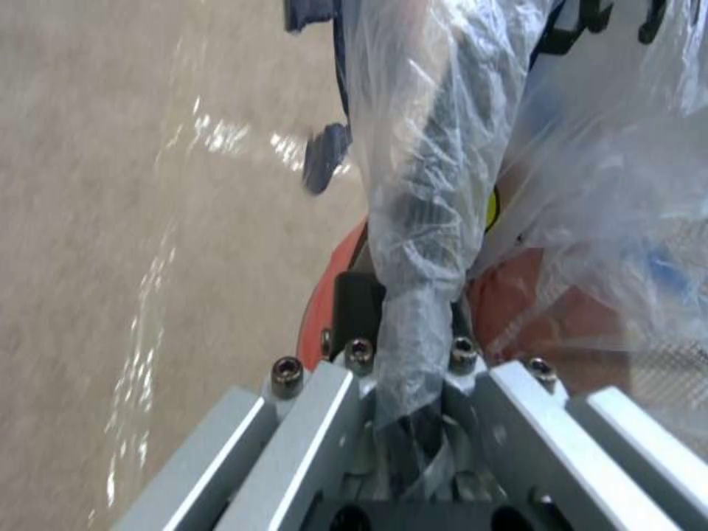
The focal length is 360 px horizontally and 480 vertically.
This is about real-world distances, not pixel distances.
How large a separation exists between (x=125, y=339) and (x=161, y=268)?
7.6 centimetres

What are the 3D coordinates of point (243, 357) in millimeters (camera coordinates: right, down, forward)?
(-139, 88, 455)

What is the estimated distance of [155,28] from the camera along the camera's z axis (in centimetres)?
55.9

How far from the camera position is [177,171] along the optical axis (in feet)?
1.64

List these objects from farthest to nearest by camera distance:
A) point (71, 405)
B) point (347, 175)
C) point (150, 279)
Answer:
point (347, 175)
point (150, 279)
point (71, 405)

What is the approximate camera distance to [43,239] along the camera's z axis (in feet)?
1.41

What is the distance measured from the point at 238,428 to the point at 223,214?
18.21 inches

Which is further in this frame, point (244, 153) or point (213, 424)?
point (244, 153)

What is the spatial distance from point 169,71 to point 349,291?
1.831ft

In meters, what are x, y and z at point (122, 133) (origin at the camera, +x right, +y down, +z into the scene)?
(-0.321, -0.136, 0.495)

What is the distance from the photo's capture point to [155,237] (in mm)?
467

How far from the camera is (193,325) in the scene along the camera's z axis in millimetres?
449

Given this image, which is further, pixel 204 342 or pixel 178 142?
pixel 178 142

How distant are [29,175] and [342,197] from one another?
1.336ft

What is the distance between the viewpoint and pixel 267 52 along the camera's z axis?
61.0 centimetres

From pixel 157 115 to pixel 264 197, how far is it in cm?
17.7

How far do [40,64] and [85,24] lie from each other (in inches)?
3.08

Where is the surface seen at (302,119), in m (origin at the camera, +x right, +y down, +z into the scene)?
(-0.084, -0.177, 0.590)

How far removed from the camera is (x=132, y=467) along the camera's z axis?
15.35 inches

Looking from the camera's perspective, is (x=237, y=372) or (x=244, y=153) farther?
(x=244, y=153)

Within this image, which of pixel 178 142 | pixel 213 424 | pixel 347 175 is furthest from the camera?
pixel 347 175

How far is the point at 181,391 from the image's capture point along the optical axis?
424 mm

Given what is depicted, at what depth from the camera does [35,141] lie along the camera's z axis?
1.506 ft
